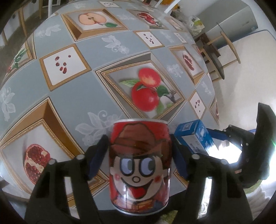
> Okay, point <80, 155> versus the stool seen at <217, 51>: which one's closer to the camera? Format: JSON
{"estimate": "point <80, 155>"}
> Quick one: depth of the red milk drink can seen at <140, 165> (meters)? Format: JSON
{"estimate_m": 0.073}
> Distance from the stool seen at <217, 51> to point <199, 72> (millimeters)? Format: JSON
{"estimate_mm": 1356}
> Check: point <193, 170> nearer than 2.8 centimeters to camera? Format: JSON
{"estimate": false}
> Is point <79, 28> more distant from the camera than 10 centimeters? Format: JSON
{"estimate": true}
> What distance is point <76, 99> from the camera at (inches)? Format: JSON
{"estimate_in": 4.6}
